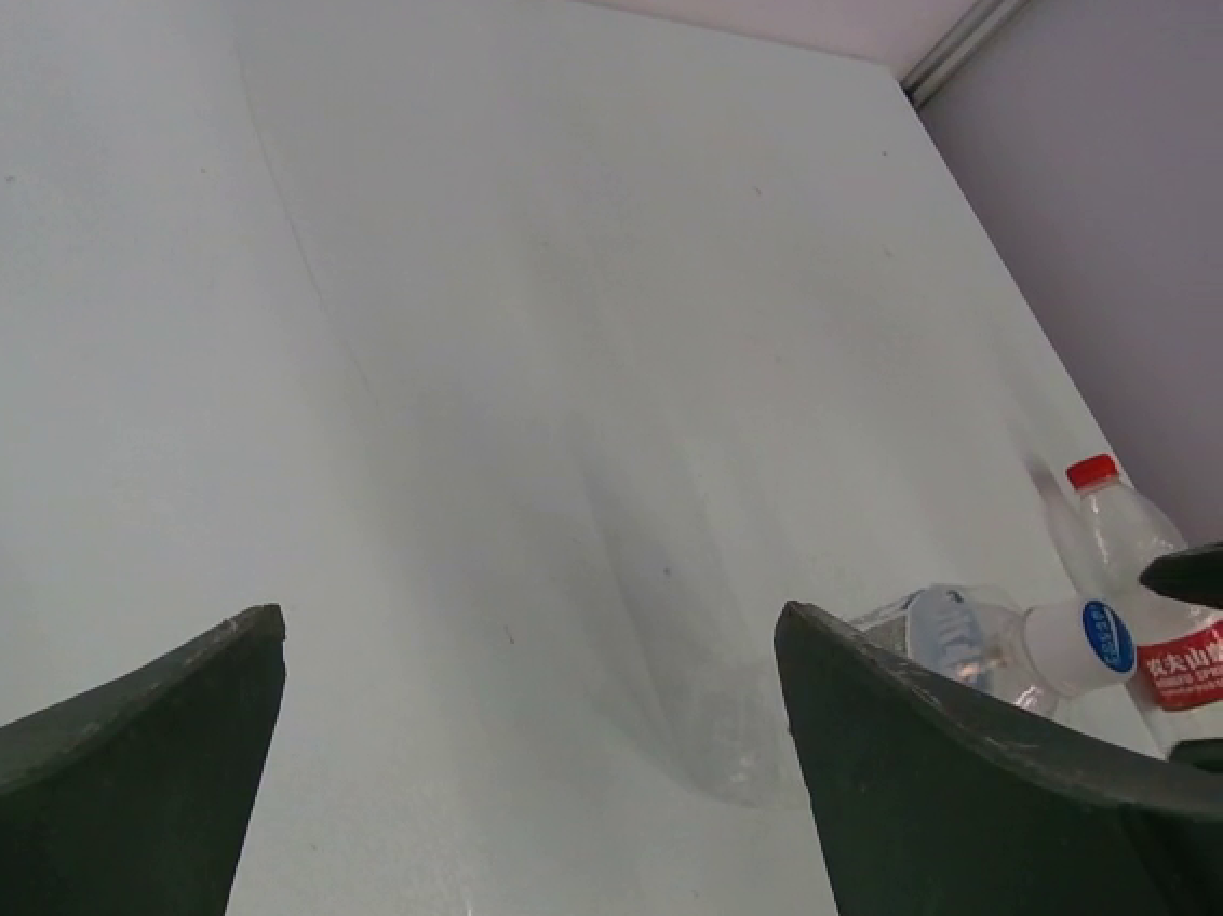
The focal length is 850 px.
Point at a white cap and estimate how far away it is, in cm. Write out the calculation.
Position in the image: (1077, 640)
Opposite edges: (1065, 602), (1093, 689)
Span in pixels = √((1093 − 1065)² + (689 − 602)²) = 91 px
Physical span ≈ 3.0 cm
Distance from the camera = focal length × physical span ÷ span in pixels = 850 × 3.0 ÷ 91 = 28.0 cm
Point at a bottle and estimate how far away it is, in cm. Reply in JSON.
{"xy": [1038, 657], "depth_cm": 29.1}
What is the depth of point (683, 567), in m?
0.47
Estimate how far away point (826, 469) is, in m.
0.55
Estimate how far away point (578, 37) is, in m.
0.62
